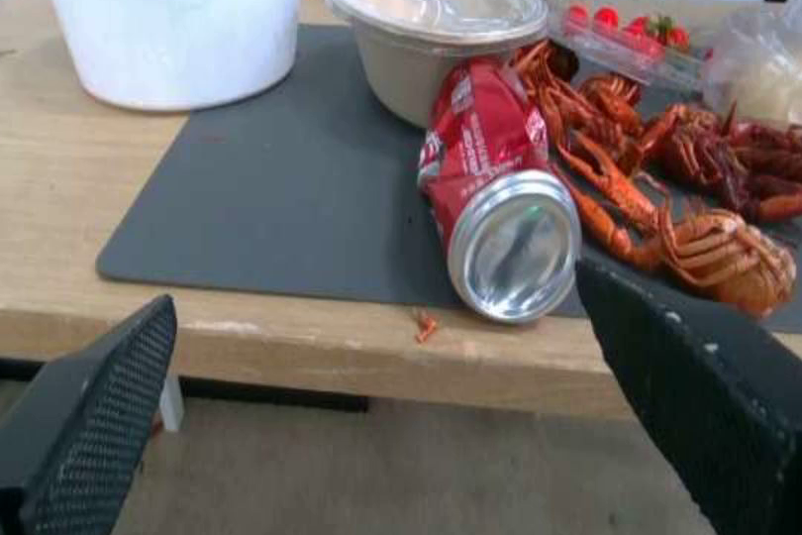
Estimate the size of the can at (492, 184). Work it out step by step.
Actual size ≈ 12.9 cm
Edges: (454, 69), (537, 317)
Size in pixels = √((537 − 454)² + (317 − 69)²) = 262 px
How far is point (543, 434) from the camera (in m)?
1.117
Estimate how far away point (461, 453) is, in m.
1.068
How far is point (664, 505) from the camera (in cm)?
101.3
